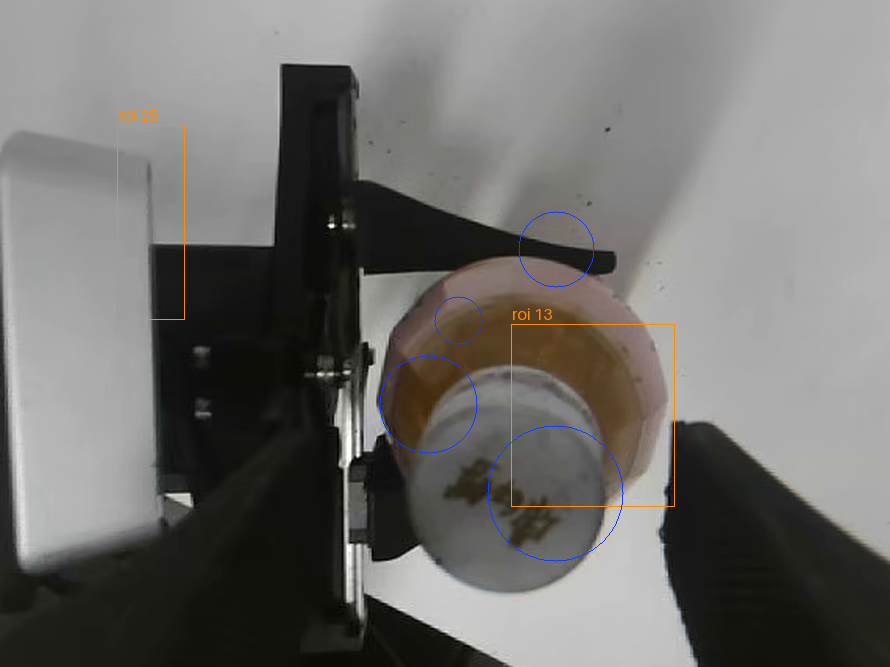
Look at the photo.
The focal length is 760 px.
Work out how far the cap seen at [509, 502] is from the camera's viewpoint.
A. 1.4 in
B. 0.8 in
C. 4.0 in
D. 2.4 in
C.
